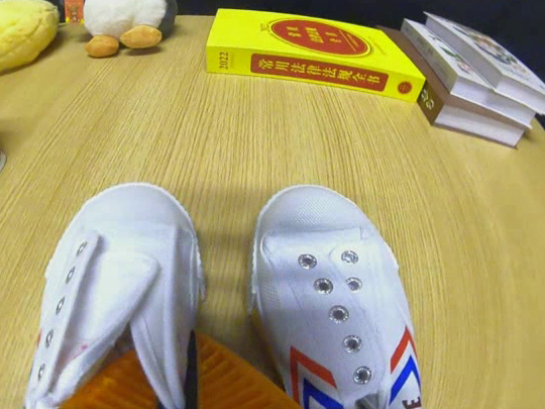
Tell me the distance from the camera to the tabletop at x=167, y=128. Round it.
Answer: Estimated at 0.28 metres.
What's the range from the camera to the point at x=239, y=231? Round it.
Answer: It's about 0.22 metres away.
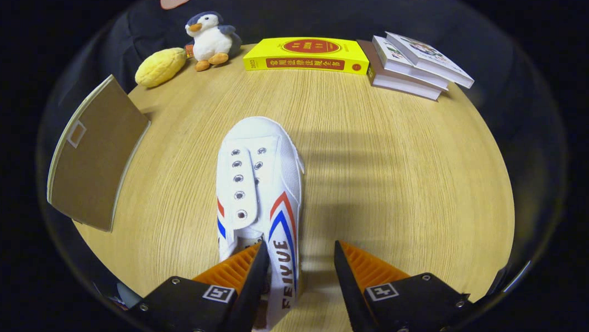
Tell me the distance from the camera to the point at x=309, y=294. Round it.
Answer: Estimated at 0.14 metres.
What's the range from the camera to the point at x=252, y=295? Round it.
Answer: It's about 0.08 metres away.
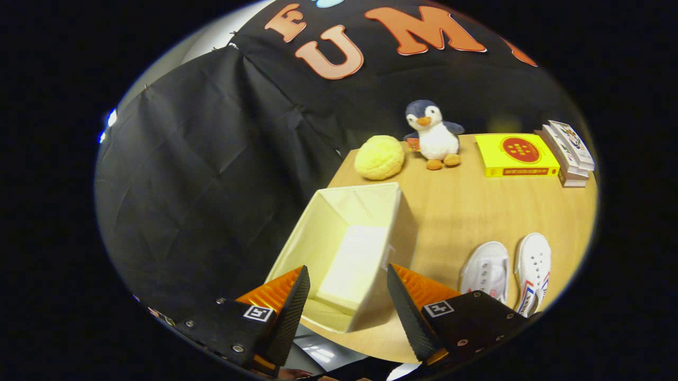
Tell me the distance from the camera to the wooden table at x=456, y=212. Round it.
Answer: Estimated at 0.34 metres.
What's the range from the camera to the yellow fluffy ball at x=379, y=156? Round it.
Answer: It's about 0.48 metres away.
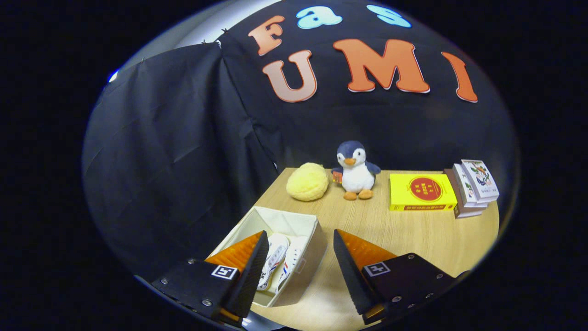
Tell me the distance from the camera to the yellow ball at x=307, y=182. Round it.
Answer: Estimated at 0.53 metres.
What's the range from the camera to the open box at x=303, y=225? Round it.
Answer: It's about 0.33 metres away.
